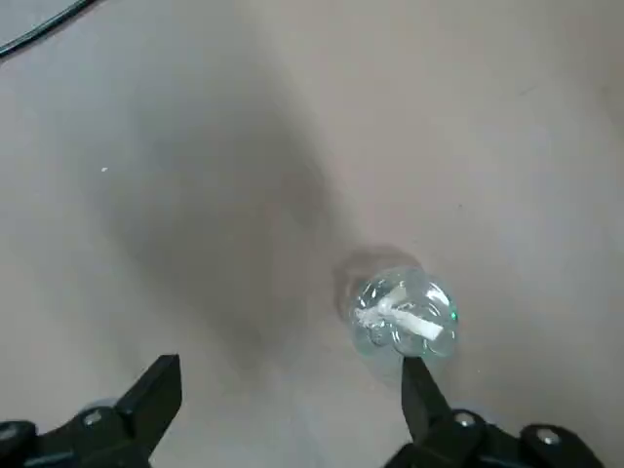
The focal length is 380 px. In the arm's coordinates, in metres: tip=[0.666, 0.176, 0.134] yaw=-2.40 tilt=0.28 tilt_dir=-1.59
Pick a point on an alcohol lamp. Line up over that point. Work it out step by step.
Alcohol lamp: at (402, 314)
Where the gripper would land: (272, 319)
Gap right in the picture ≈ 0.101 m
Gap up in the picture ≈ 0.002 m
Picture right, in the arm's axes = (cos(yaw), sin(yaw)) = (cos(-2.40), sin(-2.40)) = (-0.737, -0.675)
Picture up, in the arm's axes = (-sin(yaw), cos(yaw)) = (0.675, -0.737)
Move = gap right × picture right + gap up × picture up = 0.101 × (-0.737, -0.675) + 0.002 × (0.675, -0.737) = (-0.073, -0.070) m
New position = tip + move = (0.666, 0.176) + (-0.073, -0.070) = (0.593, 0.106) m
Distance to move = √((-0.073)² + (-0.070)²) = 0.101 m
Lined up already (within 0.02 m)? 0.101 ≥ 0.02, so no
